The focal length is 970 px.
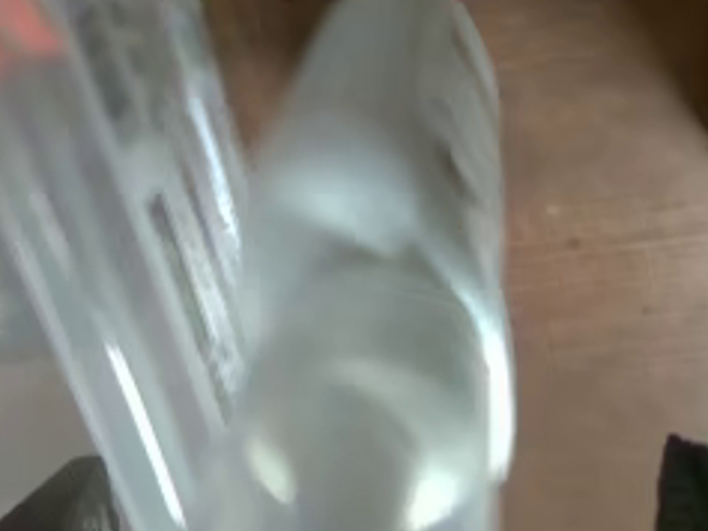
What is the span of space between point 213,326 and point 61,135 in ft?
0.198

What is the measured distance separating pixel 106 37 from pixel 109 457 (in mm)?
63

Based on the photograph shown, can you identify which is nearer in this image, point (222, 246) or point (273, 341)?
point (273, 341)

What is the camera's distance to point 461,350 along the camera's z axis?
4.33 inches

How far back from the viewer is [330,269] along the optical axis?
110 millimetres

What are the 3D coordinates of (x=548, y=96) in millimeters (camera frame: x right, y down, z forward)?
(41, -36, 201)

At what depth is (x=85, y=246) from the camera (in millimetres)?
125

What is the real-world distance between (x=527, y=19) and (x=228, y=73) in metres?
0.065

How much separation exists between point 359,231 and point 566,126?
0.105m

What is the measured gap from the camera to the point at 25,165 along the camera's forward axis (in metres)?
0.116

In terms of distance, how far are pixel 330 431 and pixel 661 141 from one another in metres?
0.131

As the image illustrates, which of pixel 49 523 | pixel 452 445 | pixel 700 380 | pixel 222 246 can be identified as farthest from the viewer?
pixel 700 380

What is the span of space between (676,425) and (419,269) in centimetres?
15.2

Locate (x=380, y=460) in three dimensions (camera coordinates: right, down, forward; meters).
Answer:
(0.003, 0.019, 0.098)

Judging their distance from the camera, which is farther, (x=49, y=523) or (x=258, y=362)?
(x=258, y=362)

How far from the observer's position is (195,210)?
0.569 feet

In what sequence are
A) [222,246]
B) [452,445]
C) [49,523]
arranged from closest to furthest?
[49,523]
[452,445]
[222,246]

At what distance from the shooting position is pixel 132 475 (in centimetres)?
13.5

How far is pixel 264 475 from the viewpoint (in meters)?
0.098

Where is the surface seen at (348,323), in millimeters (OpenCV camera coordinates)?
(-1, 6, 106)

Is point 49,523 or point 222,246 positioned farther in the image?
point 222,246

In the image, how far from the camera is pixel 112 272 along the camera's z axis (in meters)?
0.132

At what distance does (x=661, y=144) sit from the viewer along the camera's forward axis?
203 millimetres
